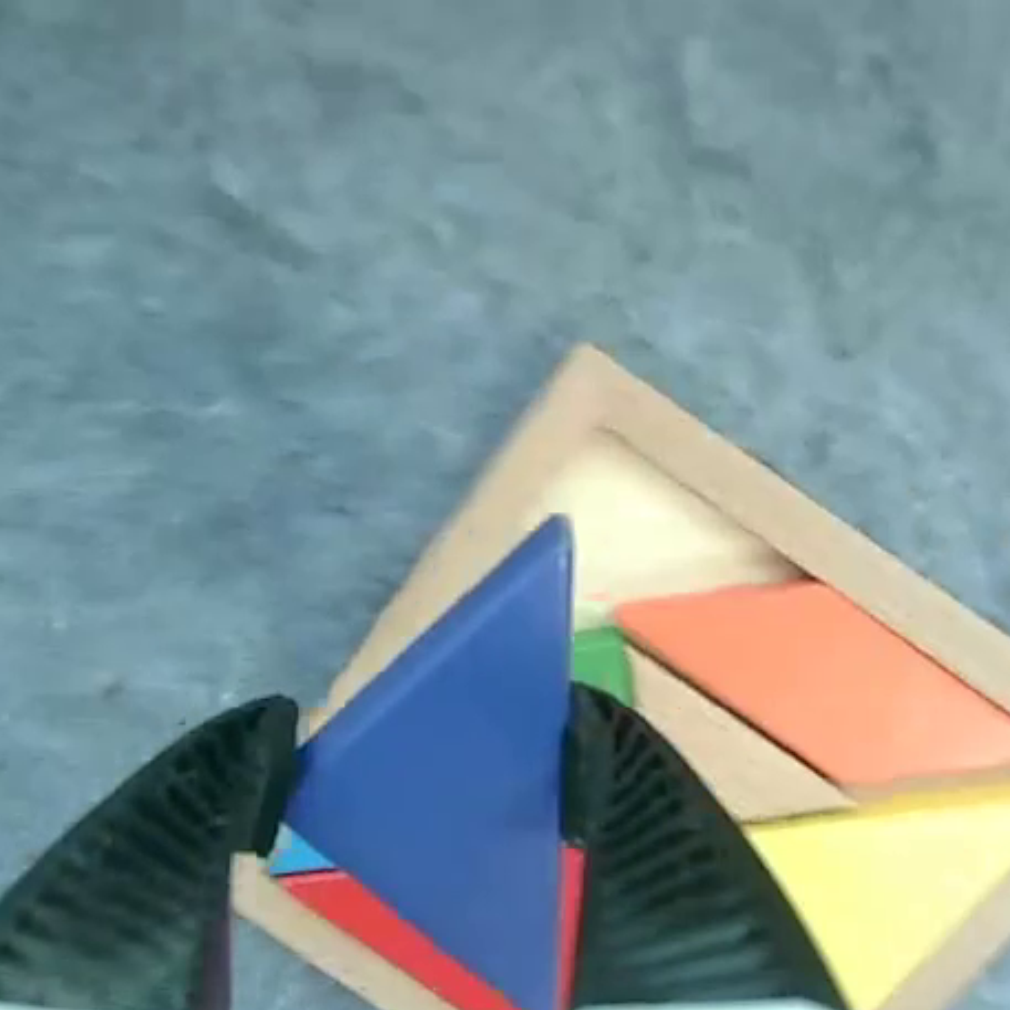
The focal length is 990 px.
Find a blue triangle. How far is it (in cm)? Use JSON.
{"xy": [429, 783], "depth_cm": 11.8}
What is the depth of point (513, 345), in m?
0.172
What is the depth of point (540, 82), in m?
0.165
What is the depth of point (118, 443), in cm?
18.3
